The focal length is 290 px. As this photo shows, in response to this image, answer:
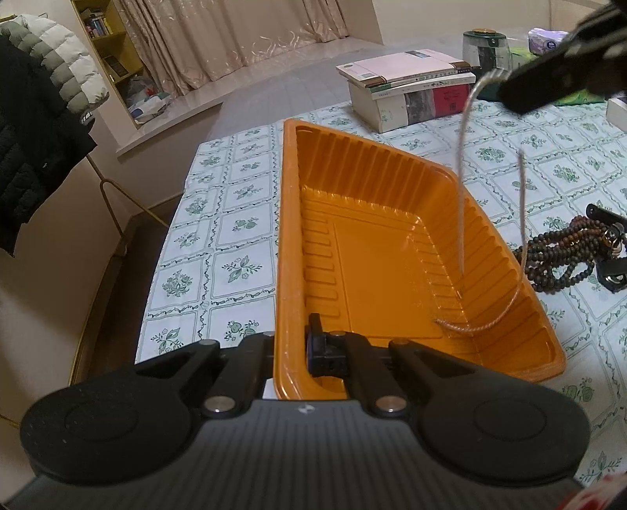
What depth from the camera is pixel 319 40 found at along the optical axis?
1.563 meters

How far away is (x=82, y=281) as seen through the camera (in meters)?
1.035

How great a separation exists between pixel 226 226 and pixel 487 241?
1.110ft

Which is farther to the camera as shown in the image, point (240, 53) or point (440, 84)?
point (240, 53)

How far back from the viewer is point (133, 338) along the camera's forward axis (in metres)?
1.007

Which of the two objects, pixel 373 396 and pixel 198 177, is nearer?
pixel 373 396

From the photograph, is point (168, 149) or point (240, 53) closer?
point (168, 149)

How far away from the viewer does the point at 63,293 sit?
909 millimetres

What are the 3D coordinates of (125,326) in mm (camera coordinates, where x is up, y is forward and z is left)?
(-334, 1056, 778)

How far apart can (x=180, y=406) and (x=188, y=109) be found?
1490 mm

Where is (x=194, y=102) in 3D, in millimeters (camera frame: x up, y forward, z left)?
(755, 1301, 580)

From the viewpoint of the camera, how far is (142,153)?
1.290m

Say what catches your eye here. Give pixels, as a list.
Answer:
- necklace [460,225]

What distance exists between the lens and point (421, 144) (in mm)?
429

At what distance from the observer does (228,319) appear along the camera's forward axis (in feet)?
1.001

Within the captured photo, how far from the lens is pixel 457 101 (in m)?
0.463

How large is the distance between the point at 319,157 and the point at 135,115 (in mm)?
1651

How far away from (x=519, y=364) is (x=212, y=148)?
26.75 inches
